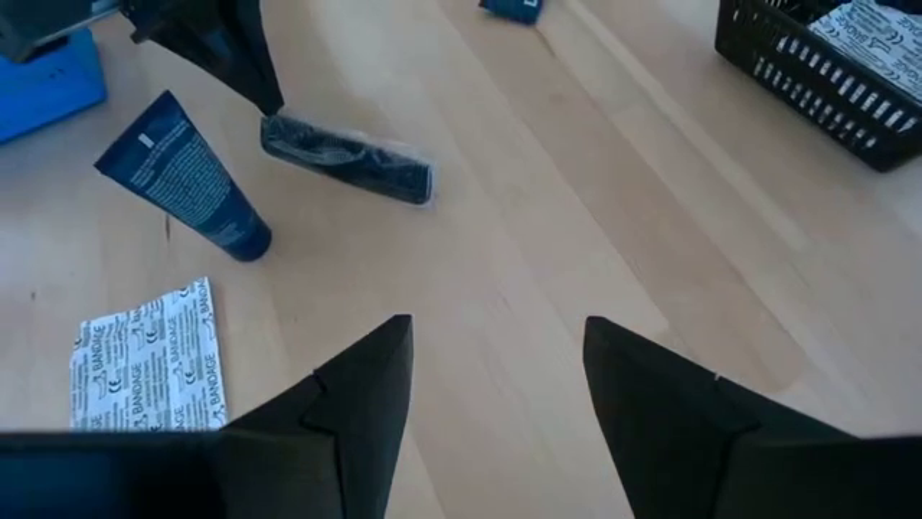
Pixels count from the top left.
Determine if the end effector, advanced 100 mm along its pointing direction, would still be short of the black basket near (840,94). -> Yes.
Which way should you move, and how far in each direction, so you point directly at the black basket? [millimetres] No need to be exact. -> right: 194; up: 50
